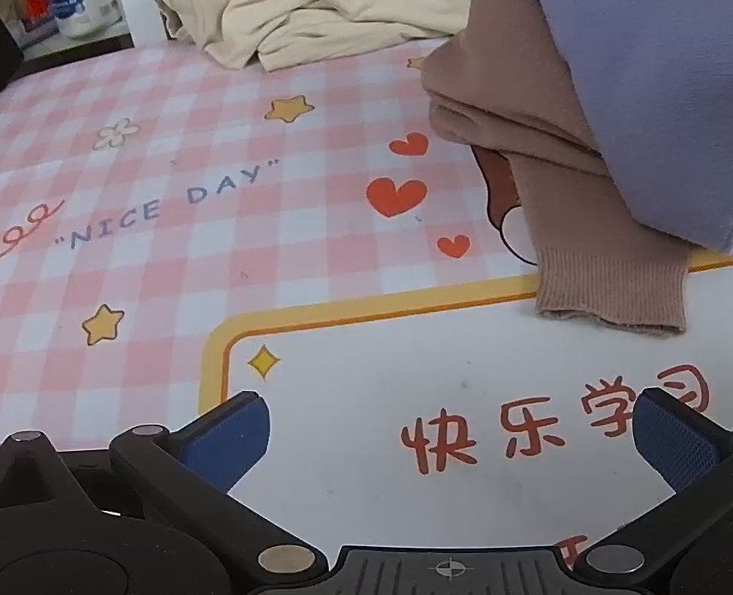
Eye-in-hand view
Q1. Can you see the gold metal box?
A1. No.

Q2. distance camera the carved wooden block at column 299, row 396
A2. There isn't a carved wooden block in this view.

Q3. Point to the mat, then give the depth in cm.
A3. column 375, row 365, 24.2 cm

